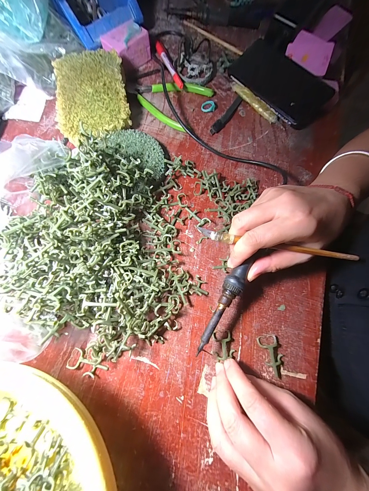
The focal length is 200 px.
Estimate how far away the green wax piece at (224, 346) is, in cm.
22.2
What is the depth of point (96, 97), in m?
0.27
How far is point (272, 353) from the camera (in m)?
0.22
